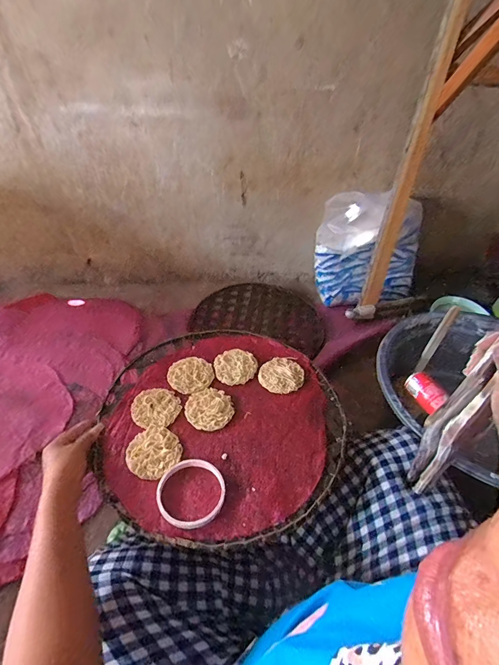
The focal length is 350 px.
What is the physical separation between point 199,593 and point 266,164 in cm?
91.4

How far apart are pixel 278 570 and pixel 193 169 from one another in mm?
918

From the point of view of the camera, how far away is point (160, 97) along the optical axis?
0.833m

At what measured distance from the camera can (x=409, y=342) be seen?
0.763 metres

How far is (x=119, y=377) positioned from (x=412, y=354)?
605mm

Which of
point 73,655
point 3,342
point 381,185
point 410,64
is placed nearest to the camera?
point 73,655

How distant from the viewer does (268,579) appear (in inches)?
19.14

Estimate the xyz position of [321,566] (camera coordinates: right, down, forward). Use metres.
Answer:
(0.105, 0.337, 0.504)

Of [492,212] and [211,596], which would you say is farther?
[492,212]

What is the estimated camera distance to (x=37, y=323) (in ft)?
3.198

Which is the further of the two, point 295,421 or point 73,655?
point 295,421

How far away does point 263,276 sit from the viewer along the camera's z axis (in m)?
1.160

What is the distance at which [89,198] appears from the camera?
1004 mm

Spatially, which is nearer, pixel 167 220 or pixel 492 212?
pixel 167 220

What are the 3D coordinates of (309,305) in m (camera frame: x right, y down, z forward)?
(0.195, -0.088, 1.125)

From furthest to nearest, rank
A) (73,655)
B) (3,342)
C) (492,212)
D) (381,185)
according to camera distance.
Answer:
(492,212) → (381,185) → (3,342) → (73,655)

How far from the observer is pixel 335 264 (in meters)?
1.018

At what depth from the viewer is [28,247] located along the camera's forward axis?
3.621ft

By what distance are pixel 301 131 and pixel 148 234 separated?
0.523 metres

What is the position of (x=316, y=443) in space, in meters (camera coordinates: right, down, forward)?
(0.100, 0.166, 0.522)

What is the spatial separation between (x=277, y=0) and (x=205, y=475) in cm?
93.6

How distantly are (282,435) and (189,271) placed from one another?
0.749 metres

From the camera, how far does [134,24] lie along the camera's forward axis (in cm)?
75.2
